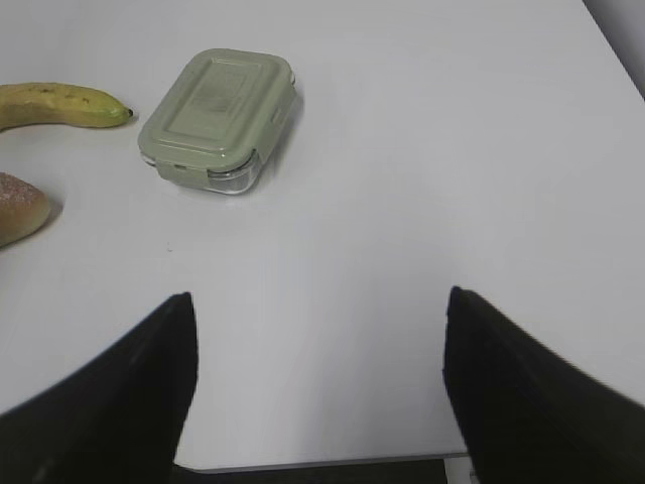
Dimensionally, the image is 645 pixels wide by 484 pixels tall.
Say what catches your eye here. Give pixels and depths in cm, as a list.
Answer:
- lunch box (217,120): 40.5 cm

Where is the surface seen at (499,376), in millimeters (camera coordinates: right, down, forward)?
(32, 28, 90)

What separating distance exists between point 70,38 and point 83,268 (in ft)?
1.075

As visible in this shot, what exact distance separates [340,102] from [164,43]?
0.227 m

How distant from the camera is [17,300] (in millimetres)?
392

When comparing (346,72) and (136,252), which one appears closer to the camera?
(136,252)

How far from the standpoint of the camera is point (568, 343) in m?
0.339

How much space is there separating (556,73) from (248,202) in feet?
1.075

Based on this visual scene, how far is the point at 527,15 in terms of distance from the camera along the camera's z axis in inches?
21.47

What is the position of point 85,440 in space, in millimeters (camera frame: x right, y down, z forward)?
(-32, 29, 66)

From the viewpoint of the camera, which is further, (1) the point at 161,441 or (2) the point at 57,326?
(2) the point at 57,326

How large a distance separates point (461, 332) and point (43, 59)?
24.11 inches

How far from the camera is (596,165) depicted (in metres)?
0.422

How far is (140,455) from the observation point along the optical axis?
87 mm

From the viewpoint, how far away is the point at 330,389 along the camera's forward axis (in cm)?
33.4

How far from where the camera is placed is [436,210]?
0.409m

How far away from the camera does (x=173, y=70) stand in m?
0.539

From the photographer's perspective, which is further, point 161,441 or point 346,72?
point 346,72
